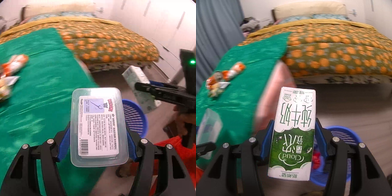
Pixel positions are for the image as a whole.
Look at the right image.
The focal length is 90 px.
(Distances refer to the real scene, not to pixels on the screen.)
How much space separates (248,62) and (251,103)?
0.980 ft

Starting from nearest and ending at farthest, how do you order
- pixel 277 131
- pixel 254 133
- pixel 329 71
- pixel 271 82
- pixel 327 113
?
pixel 277 131
pixel 254 133
pixel 271 82
pixel 329 71
pixel 327 113

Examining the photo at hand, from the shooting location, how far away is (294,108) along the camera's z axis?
0.365ft

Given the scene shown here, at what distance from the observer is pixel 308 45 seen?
0.430 metres

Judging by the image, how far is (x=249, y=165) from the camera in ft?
0.147

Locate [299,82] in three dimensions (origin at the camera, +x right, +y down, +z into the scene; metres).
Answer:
(0.042, -0.111, 0.647)

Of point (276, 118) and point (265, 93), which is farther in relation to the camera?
point (265, 93)

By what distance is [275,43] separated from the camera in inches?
18.53

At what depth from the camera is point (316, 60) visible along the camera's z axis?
16.68 inches

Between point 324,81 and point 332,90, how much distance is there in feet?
0.667

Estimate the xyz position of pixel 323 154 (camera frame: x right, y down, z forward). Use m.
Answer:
(0.025, 0.048, 0.064)

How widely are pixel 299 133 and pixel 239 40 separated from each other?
2.181 meters

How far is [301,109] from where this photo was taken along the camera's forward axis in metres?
0.111

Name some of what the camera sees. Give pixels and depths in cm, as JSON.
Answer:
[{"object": "orange-patterned cover", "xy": [345, 52], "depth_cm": 38.1}]

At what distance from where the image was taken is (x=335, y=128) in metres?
0.339

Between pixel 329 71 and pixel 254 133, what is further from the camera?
pixel 329 71

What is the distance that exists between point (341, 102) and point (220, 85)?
0.776m

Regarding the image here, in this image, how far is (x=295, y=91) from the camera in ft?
0.404
